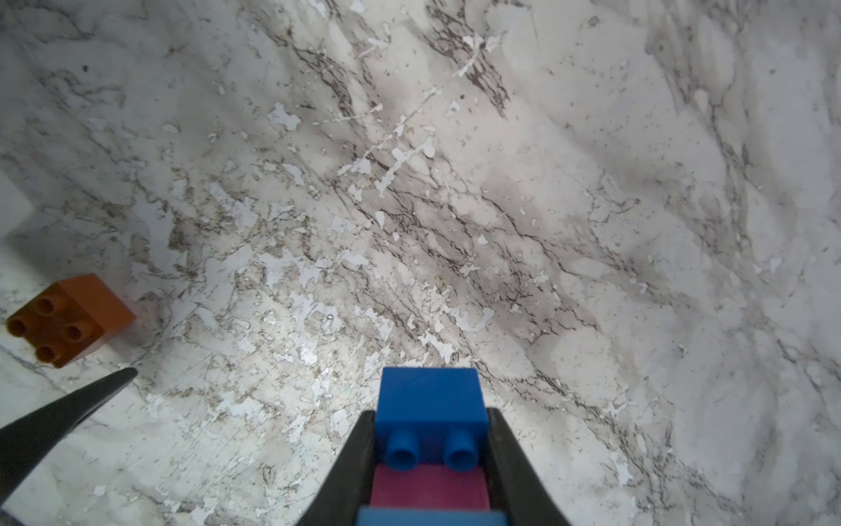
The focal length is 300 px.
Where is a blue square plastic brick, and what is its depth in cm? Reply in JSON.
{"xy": [430, 424], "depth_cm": 8.0}
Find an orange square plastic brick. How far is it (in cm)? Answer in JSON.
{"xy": [77, 333], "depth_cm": 14.5}
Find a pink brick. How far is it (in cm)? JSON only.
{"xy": [430, 486], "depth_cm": 8.1}
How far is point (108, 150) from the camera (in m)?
0.154
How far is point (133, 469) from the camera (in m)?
0.182
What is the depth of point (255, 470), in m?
0.193
